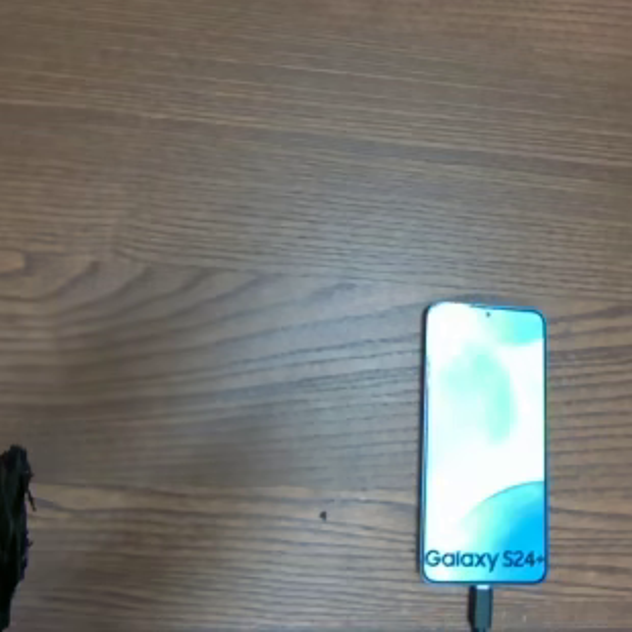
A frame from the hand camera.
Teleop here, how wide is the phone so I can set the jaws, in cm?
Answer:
Side to side, the width of the phone is about 7.3 cm.
